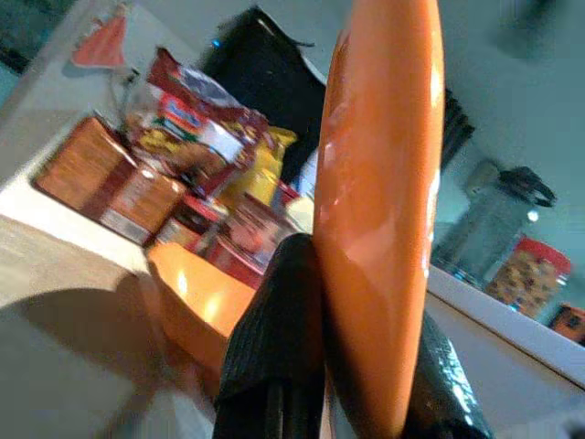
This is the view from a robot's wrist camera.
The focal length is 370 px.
- Estimate the camera's range to the point at [131, 258]. Report lengths in centimeters.
- Roughly 47.8 cm.
- Distance of the point at [346, 369] from camera < 4 cm? Yes or no?
- no
- Tell me how far into the scene the point at [164, 408] sits, measured from the camera. Report lengths in centimeters.
- 25.4 cm, roughly.
- Estimate the distance from the camera to the point at [558, 255]. Report lengths in centimeters.
- Estimated at 69.7 cm.
